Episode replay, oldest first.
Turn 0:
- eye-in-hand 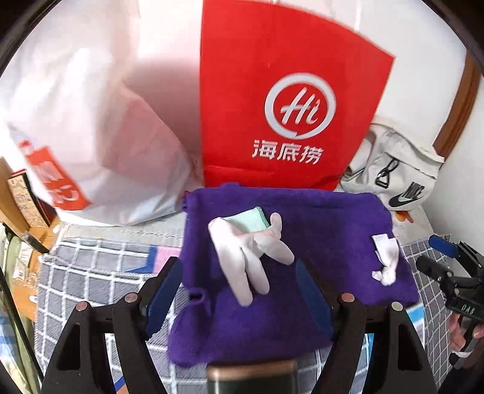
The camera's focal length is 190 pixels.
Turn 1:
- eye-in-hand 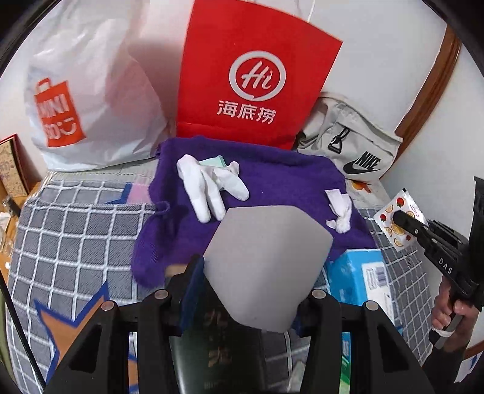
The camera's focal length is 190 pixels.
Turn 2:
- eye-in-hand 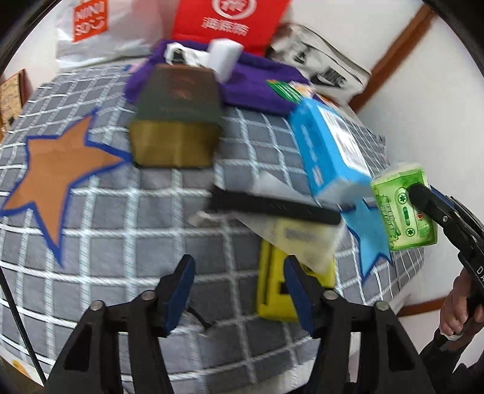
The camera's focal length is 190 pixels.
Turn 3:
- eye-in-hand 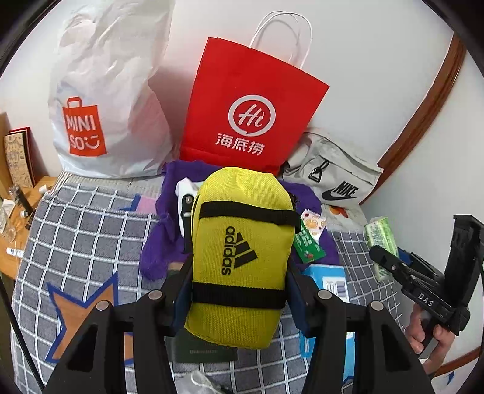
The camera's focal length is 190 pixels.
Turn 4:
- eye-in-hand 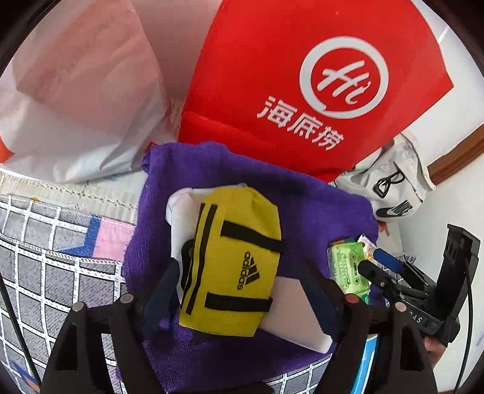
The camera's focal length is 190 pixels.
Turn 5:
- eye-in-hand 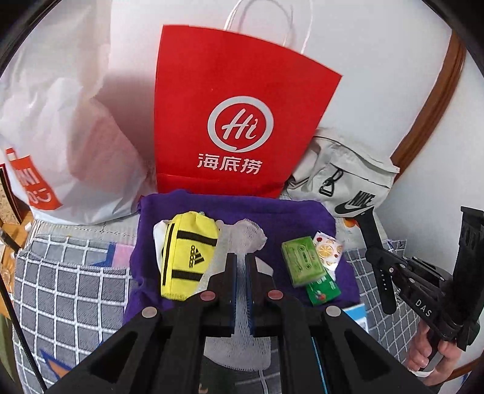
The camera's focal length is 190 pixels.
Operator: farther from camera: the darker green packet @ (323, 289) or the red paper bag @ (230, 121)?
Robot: The darker green packet
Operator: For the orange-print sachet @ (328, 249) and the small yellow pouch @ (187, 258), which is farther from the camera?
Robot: The orange-print sachet
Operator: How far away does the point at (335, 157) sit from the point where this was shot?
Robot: 32.2 centimeters
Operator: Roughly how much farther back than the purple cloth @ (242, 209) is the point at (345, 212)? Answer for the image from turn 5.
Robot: 6.9 centimeters
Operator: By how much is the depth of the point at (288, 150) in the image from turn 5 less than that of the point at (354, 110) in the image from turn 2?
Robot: 38.5 centimeters
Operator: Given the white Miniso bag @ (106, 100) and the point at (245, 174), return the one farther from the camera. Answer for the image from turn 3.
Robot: The white Miniso bag @ (106, 100)
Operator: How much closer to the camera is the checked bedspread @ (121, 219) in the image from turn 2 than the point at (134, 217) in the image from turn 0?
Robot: 7.7 centimeters
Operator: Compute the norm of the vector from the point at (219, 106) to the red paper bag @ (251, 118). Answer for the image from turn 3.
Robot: 6.3 centimeters
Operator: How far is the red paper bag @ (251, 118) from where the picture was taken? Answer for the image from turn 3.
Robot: 31.9 centimeters
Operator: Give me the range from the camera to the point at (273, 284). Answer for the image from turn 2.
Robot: 13.6 centimeters
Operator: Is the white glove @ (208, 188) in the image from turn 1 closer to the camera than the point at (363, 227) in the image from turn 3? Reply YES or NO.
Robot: YES
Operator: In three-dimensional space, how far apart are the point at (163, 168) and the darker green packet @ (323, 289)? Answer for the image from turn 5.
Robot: 32.1 centimeters
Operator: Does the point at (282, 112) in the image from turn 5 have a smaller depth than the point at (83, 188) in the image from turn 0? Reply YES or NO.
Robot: NO
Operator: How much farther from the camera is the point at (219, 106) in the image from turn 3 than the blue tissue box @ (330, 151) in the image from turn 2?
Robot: 9.8 centimeters
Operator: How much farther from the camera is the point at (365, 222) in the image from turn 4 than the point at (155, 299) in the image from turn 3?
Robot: 20.2 centimeters
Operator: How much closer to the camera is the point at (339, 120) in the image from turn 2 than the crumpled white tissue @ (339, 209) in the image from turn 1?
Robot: 5.3 centimeters
